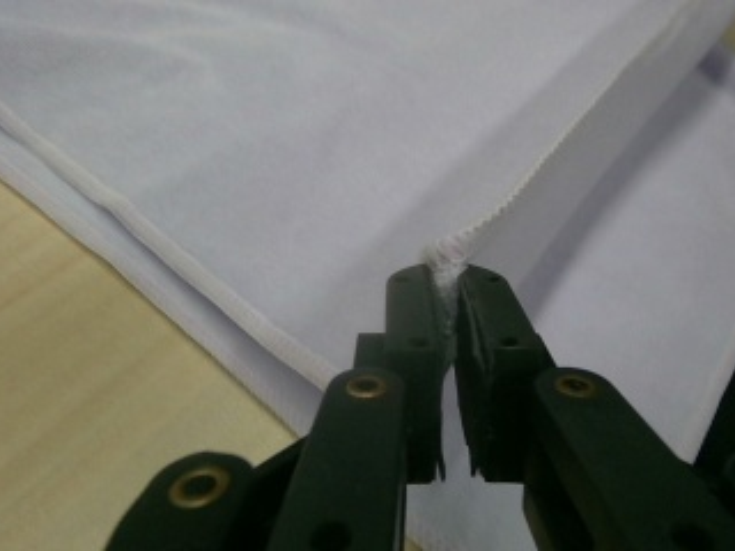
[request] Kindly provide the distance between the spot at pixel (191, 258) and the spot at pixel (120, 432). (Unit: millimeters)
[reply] roughly 56 millimeters
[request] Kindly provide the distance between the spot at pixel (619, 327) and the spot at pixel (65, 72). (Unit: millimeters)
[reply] roughly 249 millimeters
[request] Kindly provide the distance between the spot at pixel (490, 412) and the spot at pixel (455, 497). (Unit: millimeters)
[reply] roughly 60 millimeters
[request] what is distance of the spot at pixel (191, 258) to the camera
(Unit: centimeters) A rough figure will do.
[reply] The depth is 16 centimeters.
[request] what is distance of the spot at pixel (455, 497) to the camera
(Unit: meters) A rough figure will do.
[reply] 0.12 meters, roughly.
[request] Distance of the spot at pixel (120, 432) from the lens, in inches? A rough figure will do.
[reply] I'd say 6 inches.
